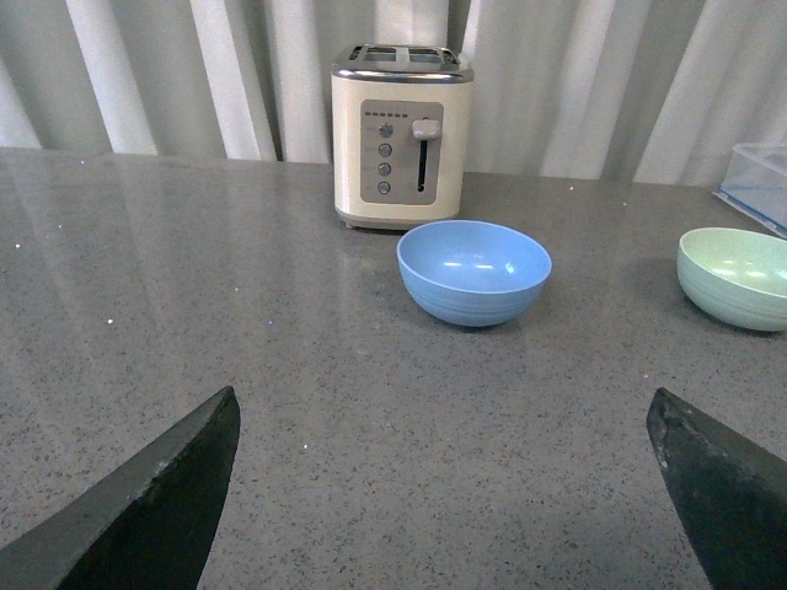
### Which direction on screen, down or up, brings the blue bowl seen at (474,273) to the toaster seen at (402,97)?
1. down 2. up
2.

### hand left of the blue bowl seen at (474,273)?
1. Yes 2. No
1.

